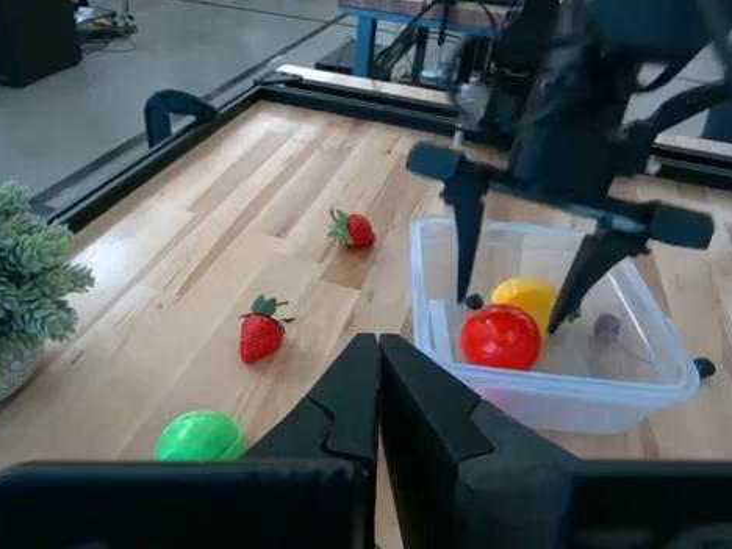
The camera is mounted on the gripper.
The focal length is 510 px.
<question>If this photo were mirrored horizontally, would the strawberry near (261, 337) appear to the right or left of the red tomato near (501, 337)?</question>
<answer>right</answer>
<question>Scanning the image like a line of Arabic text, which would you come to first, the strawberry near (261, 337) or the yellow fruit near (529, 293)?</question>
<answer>the yellow fruit</answer>
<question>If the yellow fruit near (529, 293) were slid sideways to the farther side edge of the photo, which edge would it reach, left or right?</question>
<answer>left</answer>
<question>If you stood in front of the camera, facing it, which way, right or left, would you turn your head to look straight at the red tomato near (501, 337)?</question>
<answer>left</answer>
